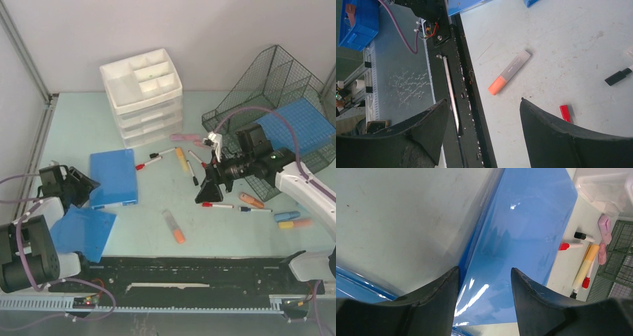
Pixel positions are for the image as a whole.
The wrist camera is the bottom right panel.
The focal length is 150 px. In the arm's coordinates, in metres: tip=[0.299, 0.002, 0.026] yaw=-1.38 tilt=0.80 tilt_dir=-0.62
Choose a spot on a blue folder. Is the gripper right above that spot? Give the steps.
Blue folder: at (525, 238)
Spot straight below the gripper: (473, 264)
Offset right in the picture: about 0.082 m
Offset up in the picture: about 0.015 m
Picture right, in the arm's axes = (cos(yaw), sin(yaw)) = (cos(-1.38), sin(-1.38)) = (0.190, -0.982)
Picture up, in the arm's axes = (-sin(yaw), cos(yaw)) = (0.982, 0.190)
Move = offset right * picture right + offset up * picture up = 0.082 * (0.190, -0.982) + 0.015 * (0.982, 0.190) = (0.030, -0.078) m
New position = tip + move = (0.299, 0.002) + (0.030, -0.078) = (0.329, -0.076) m
Distance to move = sqrt(0.030^2 + (-0.078)^2) = 0.084 m
Lined up (within 0.02 m)? 0.084 >= 0.02, so no
